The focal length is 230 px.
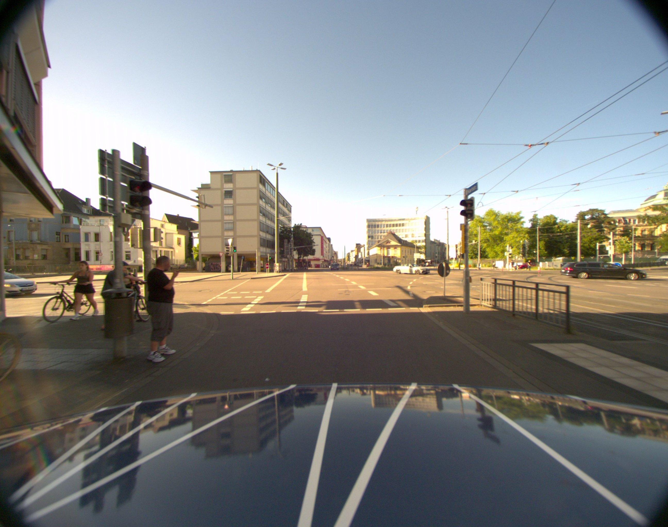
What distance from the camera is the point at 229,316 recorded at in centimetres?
788

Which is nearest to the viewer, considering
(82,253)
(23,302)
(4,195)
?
(4,195)

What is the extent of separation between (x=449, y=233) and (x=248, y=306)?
54.1 metres

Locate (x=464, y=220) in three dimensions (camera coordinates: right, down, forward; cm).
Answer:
(344, -121, 625)

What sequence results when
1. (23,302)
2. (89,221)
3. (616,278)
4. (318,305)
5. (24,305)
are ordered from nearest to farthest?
(318,305) < (24,305) < (23,302) < (616,278) < (89,221)

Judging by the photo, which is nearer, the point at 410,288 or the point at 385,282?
the point at 410,288

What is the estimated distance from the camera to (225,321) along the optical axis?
23.6 feet

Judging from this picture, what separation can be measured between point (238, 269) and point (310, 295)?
37.7m

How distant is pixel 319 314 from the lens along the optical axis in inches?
303

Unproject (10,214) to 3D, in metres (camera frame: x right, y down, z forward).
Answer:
(-9.08, -1.45, 6.56)

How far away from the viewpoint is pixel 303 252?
6211 cm

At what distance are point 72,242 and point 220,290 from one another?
59676 mm

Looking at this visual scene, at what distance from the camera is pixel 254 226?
148 feet

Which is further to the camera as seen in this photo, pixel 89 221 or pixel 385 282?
pixel 89 221

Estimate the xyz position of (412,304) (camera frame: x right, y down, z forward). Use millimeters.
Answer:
(2934, 1472, 8911)

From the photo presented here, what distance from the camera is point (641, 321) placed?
20.3 feet

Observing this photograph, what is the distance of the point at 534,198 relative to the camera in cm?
1823

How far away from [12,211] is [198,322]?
5.59m

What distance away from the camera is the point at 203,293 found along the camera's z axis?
551 inches

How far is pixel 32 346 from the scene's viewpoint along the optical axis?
4.93 metres

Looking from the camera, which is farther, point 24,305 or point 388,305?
point 24,305

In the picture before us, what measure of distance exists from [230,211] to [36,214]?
4110cm

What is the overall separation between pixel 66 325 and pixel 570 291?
20318mm
